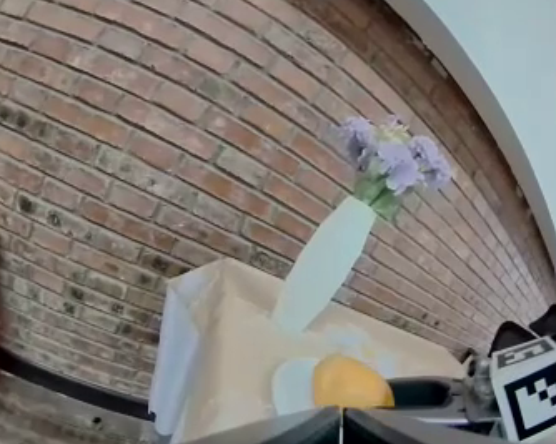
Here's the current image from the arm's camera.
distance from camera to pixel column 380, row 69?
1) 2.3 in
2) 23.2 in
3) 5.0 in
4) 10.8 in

2) 23.2 in

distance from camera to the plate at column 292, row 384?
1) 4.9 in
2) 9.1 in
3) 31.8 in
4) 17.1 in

2) 9.1 in

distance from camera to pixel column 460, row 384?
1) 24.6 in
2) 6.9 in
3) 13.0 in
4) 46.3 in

2) 6.9 in

